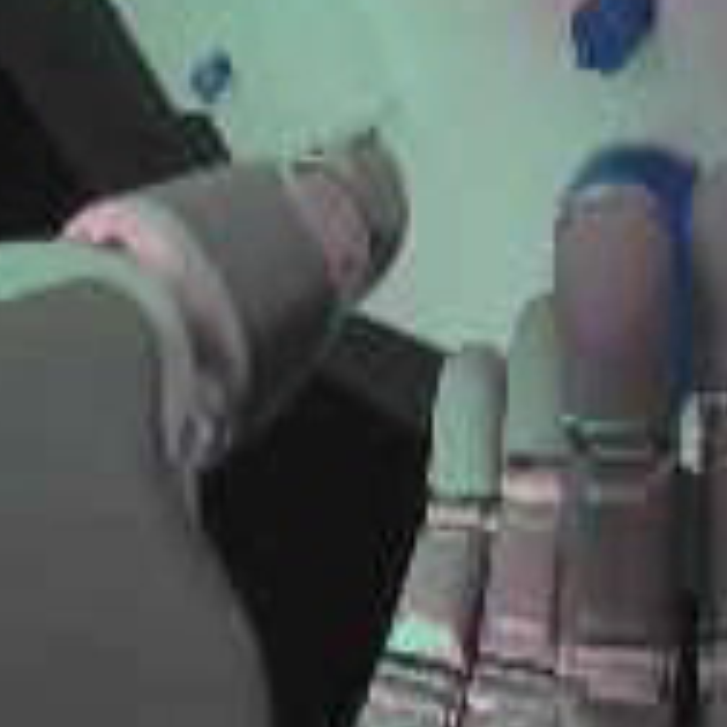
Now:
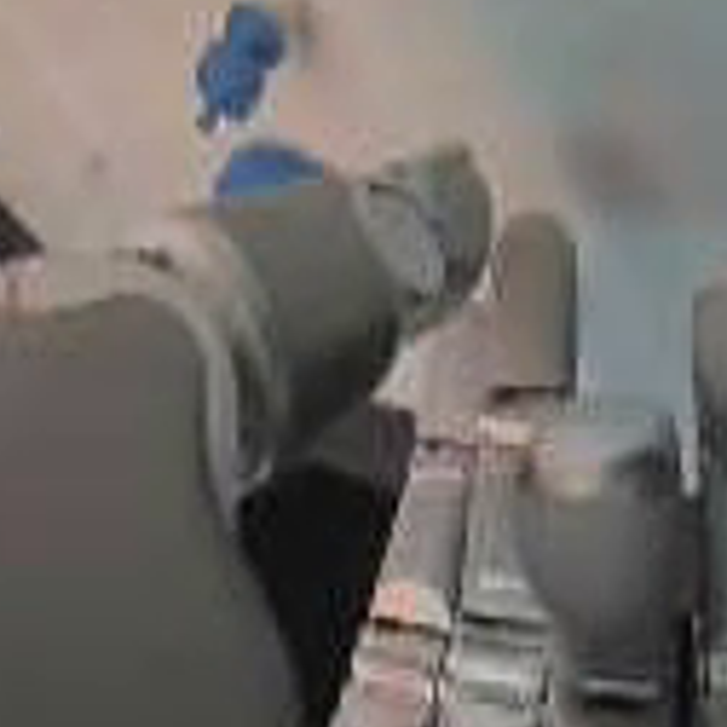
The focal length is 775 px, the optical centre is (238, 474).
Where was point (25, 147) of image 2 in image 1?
[300, 71]
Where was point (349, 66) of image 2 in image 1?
out of view
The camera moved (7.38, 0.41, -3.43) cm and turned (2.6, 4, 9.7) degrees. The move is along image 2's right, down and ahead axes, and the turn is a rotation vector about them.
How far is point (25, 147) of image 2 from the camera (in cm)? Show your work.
Match in image 1: (300, 71)
Lens distortion: too large to triangulate
Depth by eye ≈ 31.6 cm
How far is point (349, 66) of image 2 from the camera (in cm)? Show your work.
Match in image 1: out of view, so can't triangulate
Depth by eye ≈ 16.4 cm
